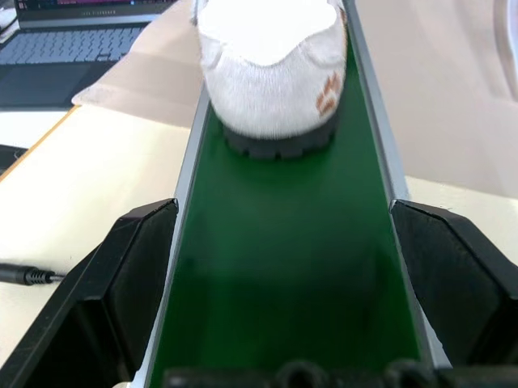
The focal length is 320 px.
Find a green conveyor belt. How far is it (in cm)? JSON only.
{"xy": [283, 274], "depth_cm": 11.0}
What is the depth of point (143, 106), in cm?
26.9
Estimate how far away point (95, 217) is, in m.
0.203
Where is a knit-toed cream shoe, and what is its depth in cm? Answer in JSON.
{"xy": [271, 69], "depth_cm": 10.9}
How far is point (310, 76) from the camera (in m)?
0.114
